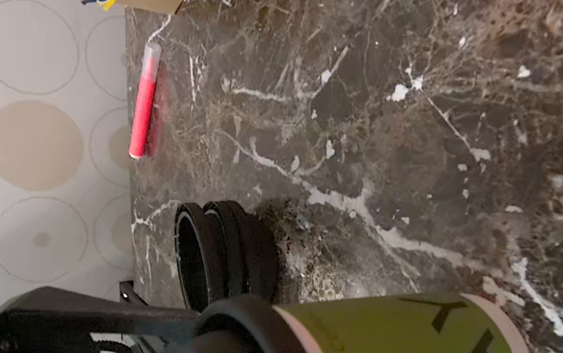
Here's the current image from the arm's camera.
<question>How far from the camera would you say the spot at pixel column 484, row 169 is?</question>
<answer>192 mm</answer>
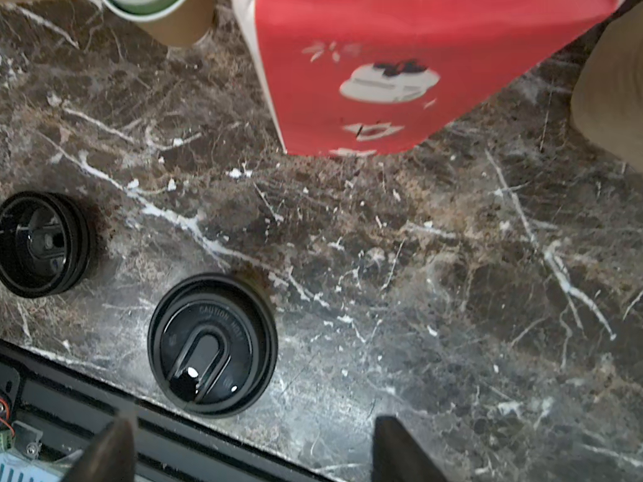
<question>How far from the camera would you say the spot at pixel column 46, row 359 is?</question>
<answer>386 mm</answer>
